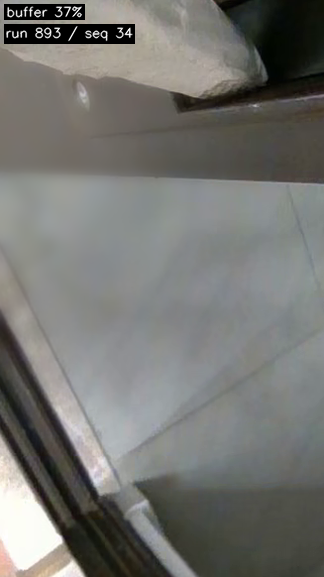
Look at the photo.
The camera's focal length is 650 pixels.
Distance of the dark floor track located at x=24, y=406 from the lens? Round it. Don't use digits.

one hundred sixteen centimetres

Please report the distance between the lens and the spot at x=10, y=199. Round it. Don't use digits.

one hundred fifteen centimetres

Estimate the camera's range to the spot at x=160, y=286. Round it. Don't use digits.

one hundred twenty-eight centimetres

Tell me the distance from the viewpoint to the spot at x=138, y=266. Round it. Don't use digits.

one hundred twenty-five centimetres

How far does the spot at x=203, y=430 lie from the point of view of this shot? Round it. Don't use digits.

one hundred thirty-six centimetres

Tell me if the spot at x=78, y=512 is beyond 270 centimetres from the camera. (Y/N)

N

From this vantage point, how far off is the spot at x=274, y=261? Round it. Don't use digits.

one hundred thirty-seven centimetres

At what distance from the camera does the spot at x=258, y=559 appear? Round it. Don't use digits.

one hundred forty-six centimetres

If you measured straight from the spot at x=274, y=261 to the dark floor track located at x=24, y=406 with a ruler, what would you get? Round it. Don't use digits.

fifty-nine centimetres

